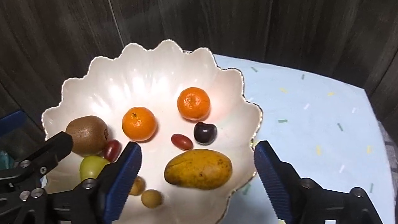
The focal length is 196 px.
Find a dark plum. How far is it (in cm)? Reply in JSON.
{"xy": [204, 133], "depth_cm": 23.9}
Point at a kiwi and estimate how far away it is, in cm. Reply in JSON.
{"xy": [85, 133], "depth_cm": 21.4}
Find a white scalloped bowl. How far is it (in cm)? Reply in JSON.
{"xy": [137, 76], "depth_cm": 30.8}
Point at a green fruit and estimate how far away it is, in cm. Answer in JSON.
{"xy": [92, 166], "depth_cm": 18.6}
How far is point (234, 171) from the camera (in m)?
0.191
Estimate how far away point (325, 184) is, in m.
0.196
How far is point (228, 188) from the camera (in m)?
0.173
